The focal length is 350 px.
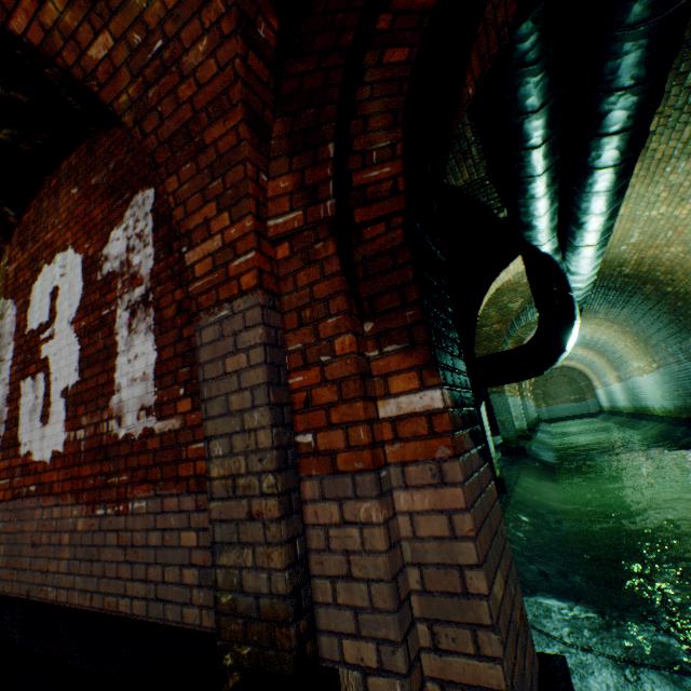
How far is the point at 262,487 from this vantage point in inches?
57.6

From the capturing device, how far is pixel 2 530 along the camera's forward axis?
3102 mm

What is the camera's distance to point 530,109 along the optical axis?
120 inches

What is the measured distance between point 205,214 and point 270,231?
0.40 m

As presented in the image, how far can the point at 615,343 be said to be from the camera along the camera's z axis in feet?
49.1

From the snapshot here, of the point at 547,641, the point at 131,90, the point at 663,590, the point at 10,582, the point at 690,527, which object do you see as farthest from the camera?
the point at 690,527

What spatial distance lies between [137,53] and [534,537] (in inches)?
215

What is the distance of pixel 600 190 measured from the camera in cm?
380

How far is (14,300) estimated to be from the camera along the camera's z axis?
3805 millimetres

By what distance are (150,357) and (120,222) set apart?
4.30ft

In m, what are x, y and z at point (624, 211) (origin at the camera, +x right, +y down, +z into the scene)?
(4.87, -2.35, 6.03)

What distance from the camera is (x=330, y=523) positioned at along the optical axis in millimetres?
1376

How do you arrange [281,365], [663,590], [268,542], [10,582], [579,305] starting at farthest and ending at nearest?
[579,305], [663,590], [10,582], [281,365], [268,542]

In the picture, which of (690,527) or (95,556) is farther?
(690,527)

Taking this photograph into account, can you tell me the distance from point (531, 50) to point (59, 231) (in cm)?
443

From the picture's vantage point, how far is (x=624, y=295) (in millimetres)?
9859

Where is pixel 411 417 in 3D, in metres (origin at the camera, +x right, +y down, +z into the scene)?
(0.28, 0.30, 1.43)

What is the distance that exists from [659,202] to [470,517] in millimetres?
6981

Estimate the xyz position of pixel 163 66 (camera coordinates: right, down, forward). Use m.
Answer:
(-0.97, -1.49, 1.84)

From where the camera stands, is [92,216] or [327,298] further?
[92,216]

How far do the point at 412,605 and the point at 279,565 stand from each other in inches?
21.1

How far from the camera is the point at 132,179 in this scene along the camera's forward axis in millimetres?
2848

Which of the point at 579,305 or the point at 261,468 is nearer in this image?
the point at 261,468
